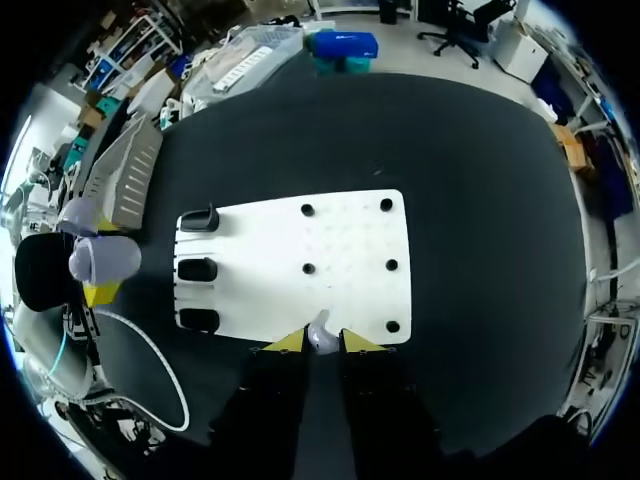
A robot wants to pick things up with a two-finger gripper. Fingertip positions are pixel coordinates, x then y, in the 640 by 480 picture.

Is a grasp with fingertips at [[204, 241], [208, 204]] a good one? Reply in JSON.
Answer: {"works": true}

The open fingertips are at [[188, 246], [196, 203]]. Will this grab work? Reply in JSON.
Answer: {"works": true}

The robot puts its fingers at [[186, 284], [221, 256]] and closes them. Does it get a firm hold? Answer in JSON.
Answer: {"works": true}

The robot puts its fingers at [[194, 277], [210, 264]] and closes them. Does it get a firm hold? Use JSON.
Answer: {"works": false, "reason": "too_narrow"}

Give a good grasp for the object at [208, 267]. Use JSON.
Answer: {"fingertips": [[202, 251], [203, 290]]}

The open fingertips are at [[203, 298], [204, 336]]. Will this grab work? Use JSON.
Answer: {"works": true}

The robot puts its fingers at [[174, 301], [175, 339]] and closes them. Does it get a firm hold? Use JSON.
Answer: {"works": false, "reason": "misses"}

